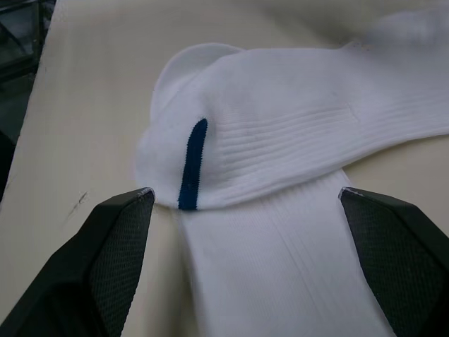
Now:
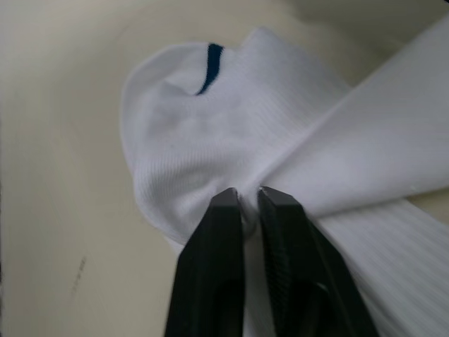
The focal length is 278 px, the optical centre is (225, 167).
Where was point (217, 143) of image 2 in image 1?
[231, 123]
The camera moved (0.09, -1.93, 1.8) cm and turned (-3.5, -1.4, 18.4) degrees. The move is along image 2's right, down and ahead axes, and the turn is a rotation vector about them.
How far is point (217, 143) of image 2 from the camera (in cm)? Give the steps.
Same point in image 1: (231, 123)
Lens distortion: small
With the camera's turn undone = (231, 123) rotated by (3.5, 1.4, -18.4) degrees = (221, 105)
Shift in y = 105 − 143 = -38 px
Pixels from centre = 105 − 167 = -62 px
Depth = (focal length × move down − pixels from centre × move ahead) / shift = (278 × (-1.93) − (-62) × 1.8) / (-38) = (-536.54 − (-111.6)) / (-38) = -424.94 / (-38) = 11.2 cm
